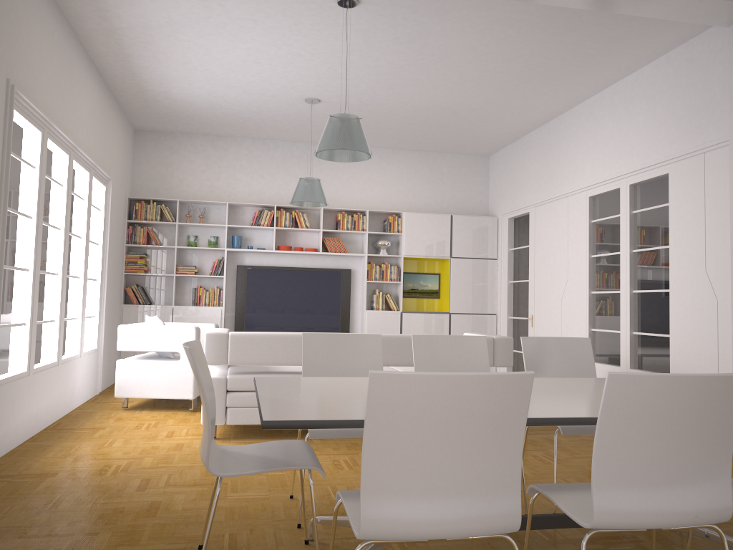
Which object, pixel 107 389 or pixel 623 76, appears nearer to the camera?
pixel 623 76

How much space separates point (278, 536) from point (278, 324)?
620 centimetres

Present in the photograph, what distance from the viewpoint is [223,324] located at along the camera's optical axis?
28.8 ft

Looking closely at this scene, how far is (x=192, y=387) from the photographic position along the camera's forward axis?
624 cm

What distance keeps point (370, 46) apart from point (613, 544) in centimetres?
457

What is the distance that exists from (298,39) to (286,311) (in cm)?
436

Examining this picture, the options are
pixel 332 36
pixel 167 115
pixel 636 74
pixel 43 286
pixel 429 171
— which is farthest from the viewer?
pixel 429 171

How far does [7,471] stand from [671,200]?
222 inches

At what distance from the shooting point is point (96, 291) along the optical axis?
721cm

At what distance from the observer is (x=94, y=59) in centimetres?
640

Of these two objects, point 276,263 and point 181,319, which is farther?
point 276,263

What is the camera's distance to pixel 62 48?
5.39 metres

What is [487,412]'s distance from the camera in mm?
1756

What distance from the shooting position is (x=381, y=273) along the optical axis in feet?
30.5

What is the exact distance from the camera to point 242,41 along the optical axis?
587 centimetres

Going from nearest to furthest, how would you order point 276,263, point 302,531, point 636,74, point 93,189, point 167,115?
point 302,531 < point 636,74 < point 93,189 < point 167,115 < point 276,263

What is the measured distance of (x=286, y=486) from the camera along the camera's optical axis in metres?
3.81

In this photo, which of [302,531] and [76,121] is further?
[76,121]

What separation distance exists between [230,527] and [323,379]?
33.1 inches

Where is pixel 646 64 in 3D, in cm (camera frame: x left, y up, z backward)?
(-273, 192, -618)

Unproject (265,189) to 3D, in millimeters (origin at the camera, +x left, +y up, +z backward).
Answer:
(1496, 1067, -9377)

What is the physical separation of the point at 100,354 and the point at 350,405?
575 cm

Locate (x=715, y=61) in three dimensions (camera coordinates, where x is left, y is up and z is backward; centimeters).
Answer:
(-290, 167, -528)
